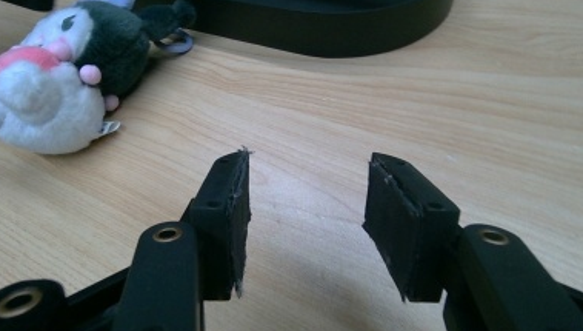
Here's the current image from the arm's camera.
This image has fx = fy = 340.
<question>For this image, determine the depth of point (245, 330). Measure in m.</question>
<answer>0.120</answer>
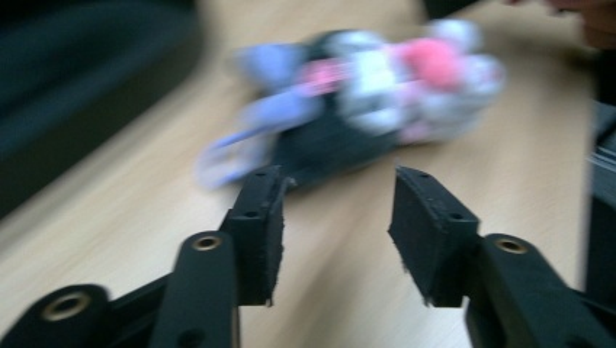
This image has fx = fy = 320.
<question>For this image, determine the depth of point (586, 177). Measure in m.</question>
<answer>0.168</answer>
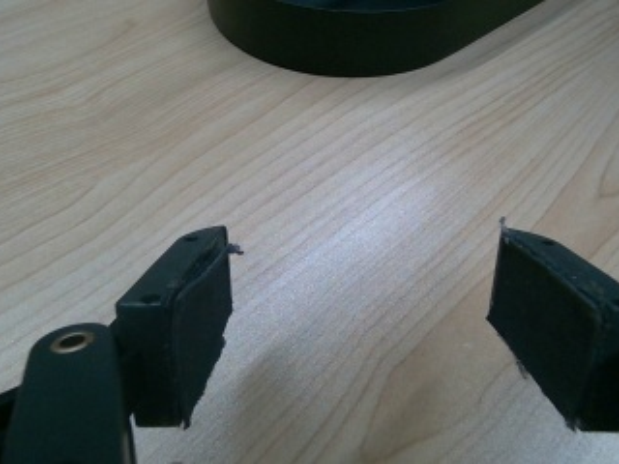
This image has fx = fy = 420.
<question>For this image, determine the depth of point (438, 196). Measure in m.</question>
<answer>0.152</answer>
